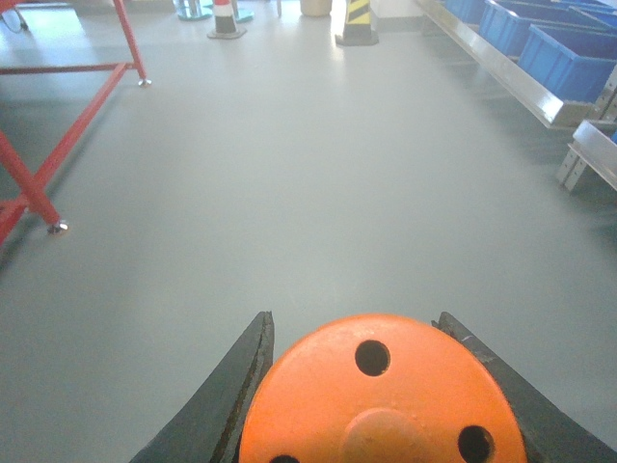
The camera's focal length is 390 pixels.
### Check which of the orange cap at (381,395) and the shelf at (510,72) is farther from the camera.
shelf

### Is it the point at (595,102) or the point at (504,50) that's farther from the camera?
point at (504,50)

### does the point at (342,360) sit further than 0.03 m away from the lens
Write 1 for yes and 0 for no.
1

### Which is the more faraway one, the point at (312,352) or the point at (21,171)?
point at (21,171)

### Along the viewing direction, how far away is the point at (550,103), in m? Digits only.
1.6

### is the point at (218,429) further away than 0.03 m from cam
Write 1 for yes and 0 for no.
1

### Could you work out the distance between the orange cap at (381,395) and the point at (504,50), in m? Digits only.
2.3

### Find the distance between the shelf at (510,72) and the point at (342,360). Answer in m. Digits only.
2.1

